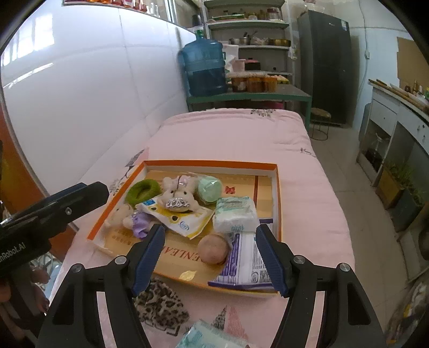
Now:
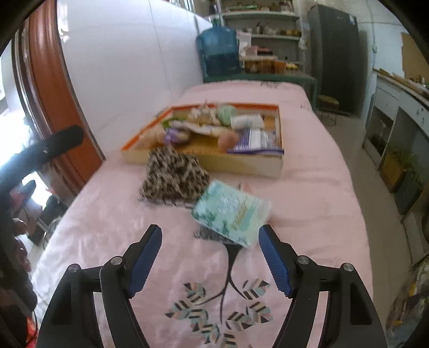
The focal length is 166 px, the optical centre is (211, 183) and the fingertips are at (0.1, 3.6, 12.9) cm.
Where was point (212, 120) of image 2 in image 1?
[189, 207]
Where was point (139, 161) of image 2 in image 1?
[108, 250]
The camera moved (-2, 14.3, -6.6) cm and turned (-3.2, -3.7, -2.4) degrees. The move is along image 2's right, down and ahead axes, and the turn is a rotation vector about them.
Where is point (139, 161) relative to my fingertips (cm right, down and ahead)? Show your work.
Same point in image 1: (108, 250)
Lens distortion: too large to triangulate
Estimated depth ≈ 29.8 cm
Right of the camera ≈ -14.0 cm
Down from the camera ≈ -4.3 cm
From the fingertips = (right, down, depth) − fingertips = (-14.0, -4.3, 29.8) − (0.1, 3.6, 12.9) = (-14.1, -7.9, 16.9) cm
Between the fingers? no
